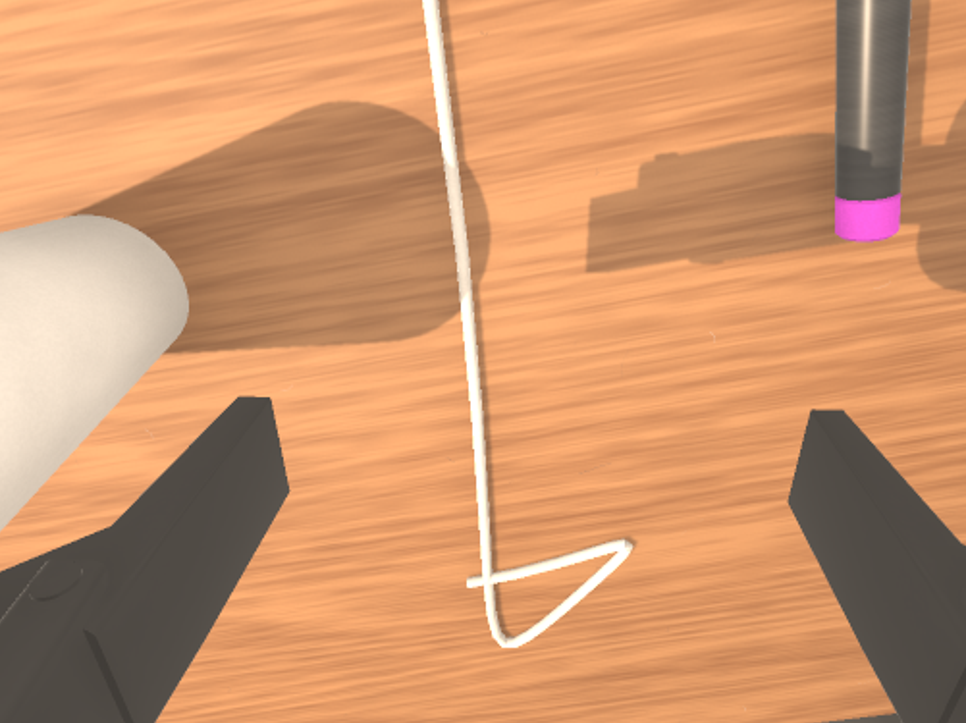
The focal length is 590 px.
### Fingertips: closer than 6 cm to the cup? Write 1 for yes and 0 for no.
0

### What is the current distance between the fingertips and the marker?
12.1 cm

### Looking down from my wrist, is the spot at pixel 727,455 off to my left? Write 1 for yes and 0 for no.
0

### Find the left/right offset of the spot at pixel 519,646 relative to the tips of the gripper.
Left 1.1 cm

